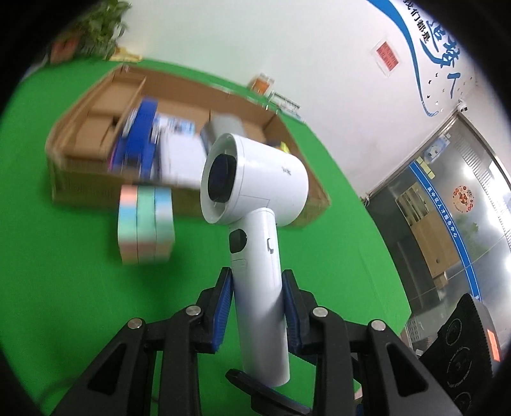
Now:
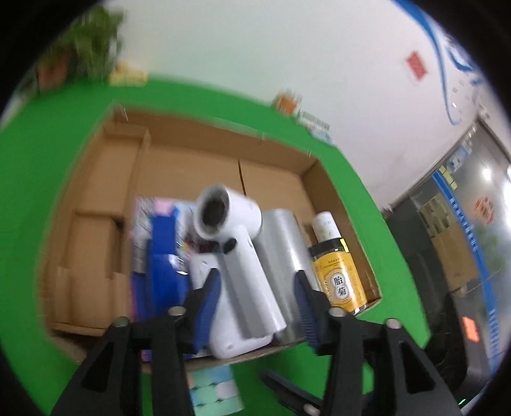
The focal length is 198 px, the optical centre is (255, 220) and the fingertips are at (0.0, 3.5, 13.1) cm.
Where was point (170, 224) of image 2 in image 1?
[150, 116]
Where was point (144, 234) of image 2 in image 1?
[131, 123]
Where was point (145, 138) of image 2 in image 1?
[143, 82]
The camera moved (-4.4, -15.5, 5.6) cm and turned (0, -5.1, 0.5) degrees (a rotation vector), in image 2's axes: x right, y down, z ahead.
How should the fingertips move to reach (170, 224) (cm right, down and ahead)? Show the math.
Match in image 1: (150, 116)
Lens distortion: too large to triangulate
Estimated depth ~ 15.6 cm
Right of the camera ~ -7.2 cm
Down from the camera ~ 0.3 cm
From the fingertips = (right, down, depth) - fingertips = (-7.2, 0.3, 15.6) - (0.0, 3.5, 13.1) = (-7.2, -3.2, 2.5) cm
Between the fingers? no
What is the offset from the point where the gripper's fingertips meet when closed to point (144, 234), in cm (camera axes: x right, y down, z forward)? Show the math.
Match in image 1: (131, 123)
Lens distortion: too large to triangulate
Estimated depth ~ 18.1 cm
Right of the camera ~ -11.6 cm
Down from the camera ~ 1.5 cm
From the fingertips = (right, down, depth) - fingertips = (-11.6, 1.5, 18.1) - (0.0, 3.5, 13.1) = (-11.6, -2.0, 5.0) cm
Between the fingers? no
